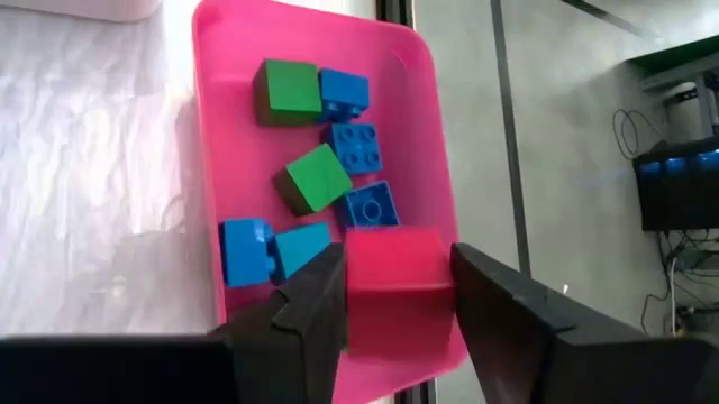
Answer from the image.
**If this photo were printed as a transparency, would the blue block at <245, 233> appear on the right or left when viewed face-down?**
right

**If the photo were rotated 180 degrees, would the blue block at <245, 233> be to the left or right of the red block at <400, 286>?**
right

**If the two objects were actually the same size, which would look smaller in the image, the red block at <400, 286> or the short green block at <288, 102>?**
the short green block

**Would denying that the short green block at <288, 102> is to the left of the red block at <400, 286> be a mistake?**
yes

